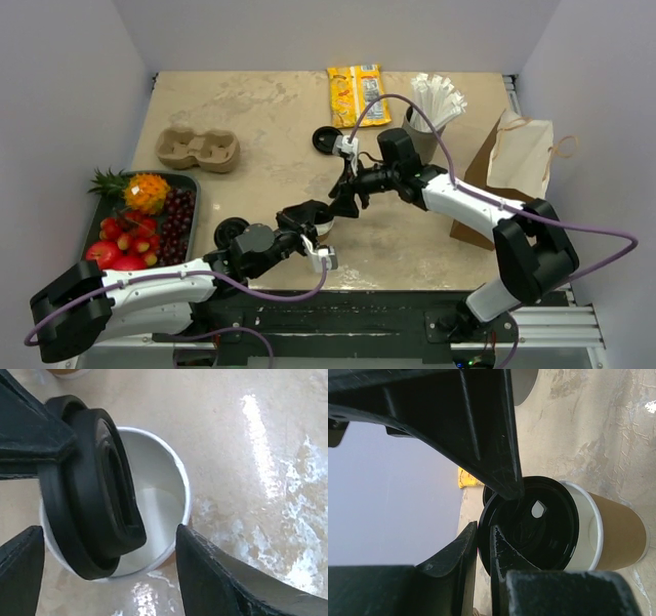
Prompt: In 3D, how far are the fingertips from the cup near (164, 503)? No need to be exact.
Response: 14 centimeters

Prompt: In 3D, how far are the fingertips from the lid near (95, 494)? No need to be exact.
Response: 2 centimeters

